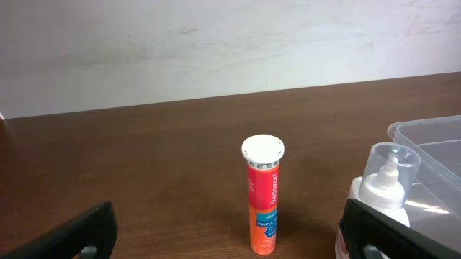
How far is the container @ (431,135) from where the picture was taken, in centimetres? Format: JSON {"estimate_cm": 26.6}
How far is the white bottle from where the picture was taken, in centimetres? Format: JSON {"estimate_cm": 18.7}
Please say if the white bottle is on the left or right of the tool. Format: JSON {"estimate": "right"}
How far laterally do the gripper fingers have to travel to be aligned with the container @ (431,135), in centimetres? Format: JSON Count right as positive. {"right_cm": 23.0}
